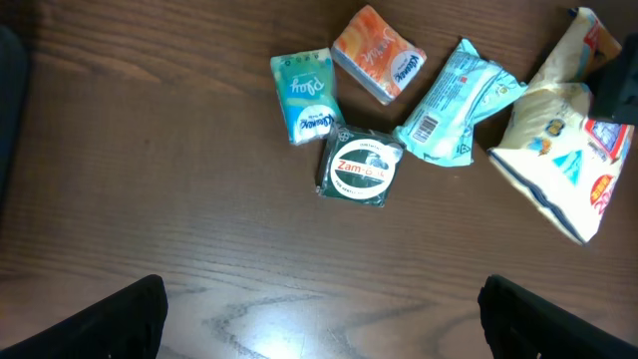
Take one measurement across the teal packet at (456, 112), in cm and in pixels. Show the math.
True size: about 10.8 cm
Edge pixels: (422, 159), (495, 62)
Size in pixels = sqrt((495 - 422)^2 + (159 - 62)^2) = 121 px
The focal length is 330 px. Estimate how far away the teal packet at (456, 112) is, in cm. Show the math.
Depth = focal length * true size / size in pixels = 330 * 10.8 / 121 = 29.5 cm
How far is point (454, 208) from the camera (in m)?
0.327
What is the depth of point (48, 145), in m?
0.279
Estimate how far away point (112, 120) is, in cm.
28.6
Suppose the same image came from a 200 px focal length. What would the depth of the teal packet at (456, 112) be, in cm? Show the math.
Depth = focal length * true size / size in pixels = 200 * 10.8 / 121 = 17.9 cm
